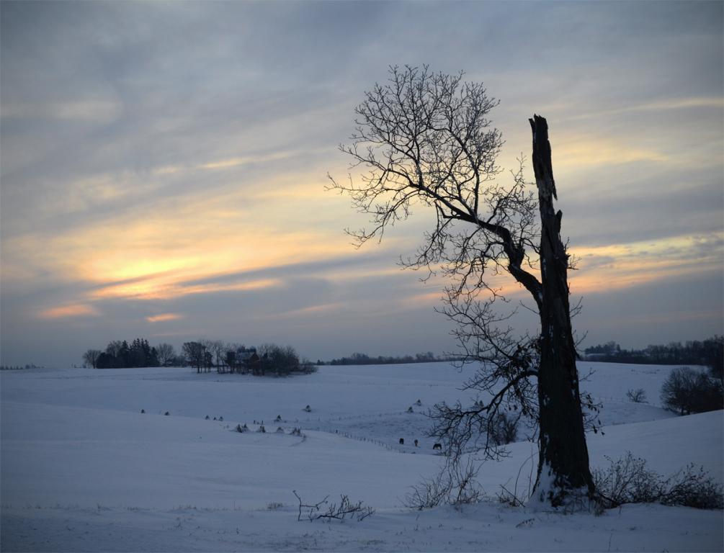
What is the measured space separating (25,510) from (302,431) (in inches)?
1082

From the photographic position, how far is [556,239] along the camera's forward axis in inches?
380

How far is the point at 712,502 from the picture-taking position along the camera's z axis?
953 cm

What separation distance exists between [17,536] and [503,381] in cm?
796

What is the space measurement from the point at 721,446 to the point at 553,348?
14110mm

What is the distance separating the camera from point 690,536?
7562 mm

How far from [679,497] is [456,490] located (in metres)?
6.36

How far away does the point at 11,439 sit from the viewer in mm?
24938

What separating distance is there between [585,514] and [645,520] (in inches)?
33.6

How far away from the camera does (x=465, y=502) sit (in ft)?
31.4

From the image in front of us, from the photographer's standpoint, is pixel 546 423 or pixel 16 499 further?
pixel 16 499

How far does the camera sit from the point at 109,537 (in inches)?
259

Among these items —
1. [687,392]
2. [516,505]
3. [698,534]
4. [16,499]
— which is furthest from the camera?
[687,392]

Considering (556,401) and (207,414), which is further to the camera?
(207,414)

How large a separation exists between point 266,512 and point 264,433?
23590mm

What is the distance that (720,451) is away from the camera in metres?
18.2

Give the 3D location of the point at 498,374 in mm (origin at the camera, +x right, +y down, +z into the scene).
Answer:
(2523, 1822, 10062)

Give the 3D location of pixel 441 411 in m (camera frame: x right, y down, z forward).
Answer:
(1.49, 2.54, 10.20)

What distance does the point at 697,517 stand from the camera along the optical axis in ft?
27.6

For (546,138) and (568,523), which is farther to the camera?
(546,138)

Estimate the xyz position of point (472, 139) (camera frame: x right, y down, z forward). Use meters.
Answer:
(2.17, -2.70, 10.67)

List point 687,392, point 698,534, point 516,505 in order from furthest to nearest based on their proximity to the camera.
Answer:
point 687,392
point 516,505
point 698,534

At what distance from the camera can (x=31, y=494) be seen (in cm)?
1367
